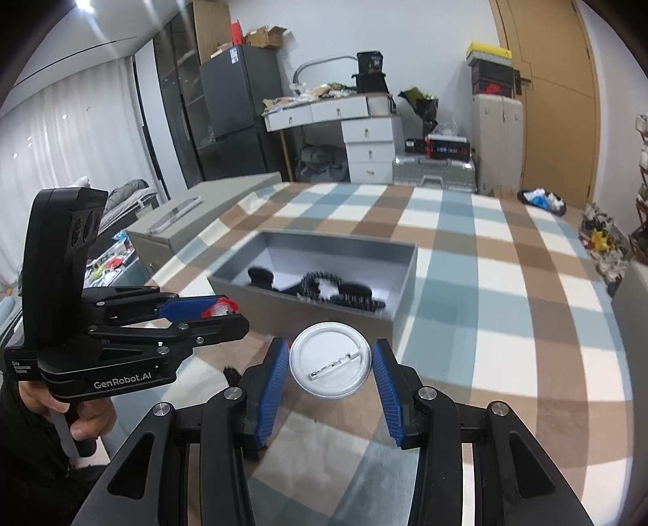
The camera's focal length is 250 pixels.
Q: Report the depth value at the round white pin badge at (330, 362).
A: I'd say 12.3 cm.
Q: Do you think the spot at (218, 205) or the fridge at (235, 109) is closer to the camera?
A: It's the spot at (218, 205).
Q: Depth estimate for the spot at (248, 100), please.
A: The camera is 148.0 cm from the spot at (248, 100).
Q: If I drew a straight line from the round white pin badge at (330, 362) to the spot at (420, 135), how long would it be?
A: ~200.3 cm
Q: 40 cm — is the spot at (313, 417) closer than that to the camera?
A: yes
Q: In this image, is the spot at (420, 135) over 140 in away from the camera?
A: no
